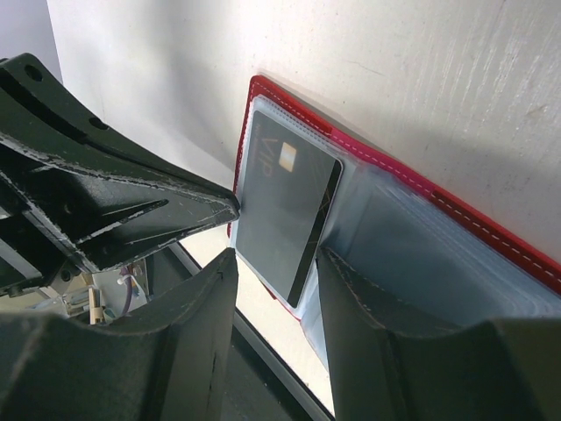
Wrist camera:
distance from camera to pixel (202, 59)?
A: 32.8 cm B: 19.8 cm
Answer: B
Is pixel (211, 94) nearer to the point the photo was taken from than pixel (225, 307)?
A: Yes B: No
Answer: B
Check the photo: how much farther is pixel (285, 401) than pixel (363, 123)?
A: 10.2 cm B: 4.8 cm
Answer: A
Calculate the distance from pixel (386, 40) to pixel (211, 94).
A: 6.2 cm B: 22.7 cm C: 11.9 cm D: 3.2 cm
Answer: C
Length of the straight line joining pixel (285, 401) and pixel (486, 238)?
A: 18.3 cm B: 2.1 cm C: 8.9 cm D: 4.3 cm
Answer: A
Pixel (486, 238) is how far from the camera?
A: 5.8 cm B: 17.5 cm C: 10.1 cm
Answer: C
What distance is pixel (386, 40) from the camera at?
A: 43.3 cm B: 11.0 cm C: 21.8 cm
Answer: B
